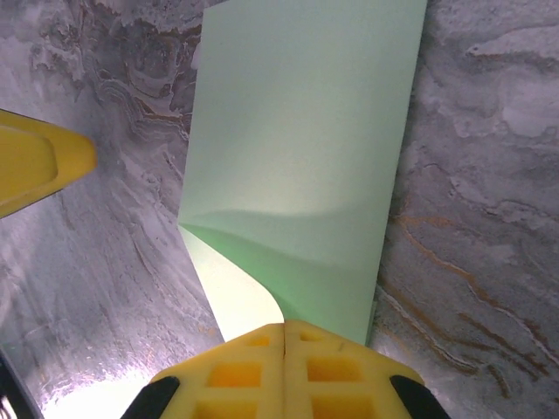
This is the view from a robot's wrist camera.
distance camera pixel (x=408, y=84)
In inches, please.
roughly 4.1in

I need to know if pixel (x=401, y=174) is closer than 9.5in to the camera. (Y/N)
Y

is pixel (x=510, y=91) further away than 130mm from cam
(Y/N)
N

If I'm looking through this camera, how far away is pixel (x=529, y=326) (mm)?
roughly 86mm

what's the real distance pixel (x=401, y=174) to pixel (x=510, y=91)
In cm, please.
roughly 3.5cm

